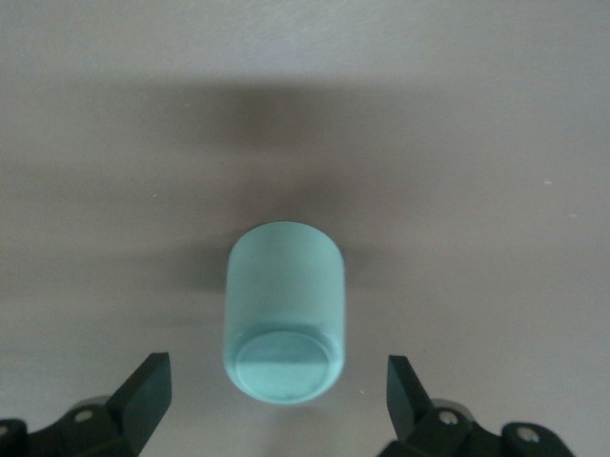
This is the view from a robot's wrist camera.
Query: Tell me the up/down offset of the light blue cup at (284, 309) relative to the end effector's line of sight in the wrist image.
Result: up 24 mm
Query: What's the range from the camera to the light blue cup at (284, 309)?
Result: approximately 163 mm
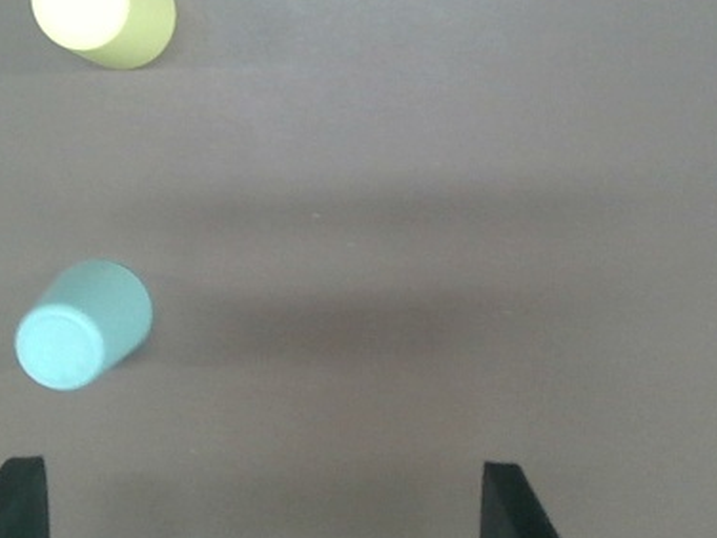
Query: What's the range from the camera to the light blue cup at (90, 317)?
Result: approximately 454 mm
